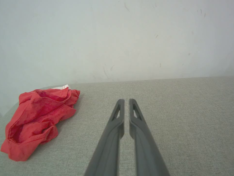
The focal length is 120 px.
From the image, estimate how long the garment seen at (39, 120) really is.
178 millimeters.
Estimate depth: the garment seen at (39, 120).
About 245 millimeters from the camera.
